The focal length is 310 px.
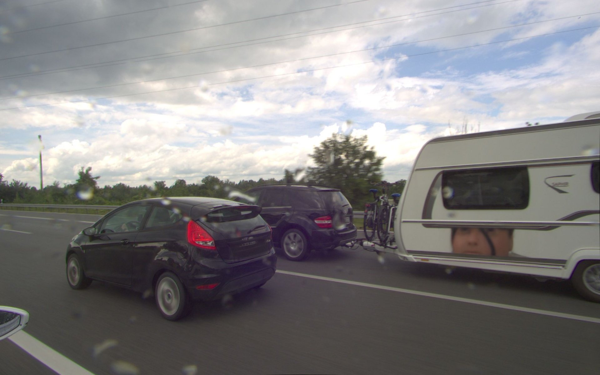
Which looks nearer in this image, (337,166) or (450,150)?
(450,150)

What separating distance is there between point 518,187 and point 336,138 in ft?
51.6

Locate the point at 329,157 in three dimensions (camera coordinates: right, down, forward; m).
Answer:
(1.84, -2.20, 19.53)

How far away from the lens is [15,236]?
11.7 meters

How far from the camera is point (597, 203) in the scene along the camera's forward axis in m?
4.21

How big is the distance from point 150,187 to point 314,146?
24158 mm

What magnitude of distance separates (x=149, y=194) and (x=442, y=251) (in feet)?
118

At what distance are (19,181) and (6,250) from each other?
219 feet

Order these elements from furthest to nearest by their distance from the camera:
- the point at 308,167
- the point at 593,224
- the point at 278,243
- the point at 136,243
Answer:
the point at 308,167 → the point at 593,224 → the point at 136,243 → the point at 278,243

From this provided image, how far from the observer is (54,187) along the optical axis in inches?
1829

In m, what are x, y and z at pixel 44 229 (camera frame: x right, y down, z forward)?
(-11.96, 1.62, 14.32)

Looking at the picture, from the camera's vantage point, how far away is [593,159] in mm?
4252

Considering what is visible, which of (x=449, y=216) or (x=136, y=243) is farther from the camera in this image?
(x=449, y=216)

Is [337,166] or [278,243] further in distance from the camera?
[337,166]

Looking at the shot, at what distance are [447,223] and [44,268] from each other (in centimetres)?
805

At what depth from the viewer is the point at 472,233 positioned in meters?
5.01

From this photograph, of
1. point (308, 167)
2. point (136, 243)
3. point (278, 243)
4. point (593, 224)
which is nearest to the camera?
point (278, 243)

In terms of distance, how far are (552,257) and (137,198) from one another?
36121mm

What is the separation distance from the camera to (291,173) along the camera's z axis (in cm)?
2558

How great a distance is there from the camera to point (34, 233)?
41.5 feet

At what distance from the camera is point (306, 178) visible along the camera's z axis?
19868 millimetres

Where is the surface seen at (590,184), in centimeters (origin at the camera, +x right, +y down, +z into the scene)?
(404, -11, 427)

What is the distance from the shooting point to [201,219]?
3577 millimetres
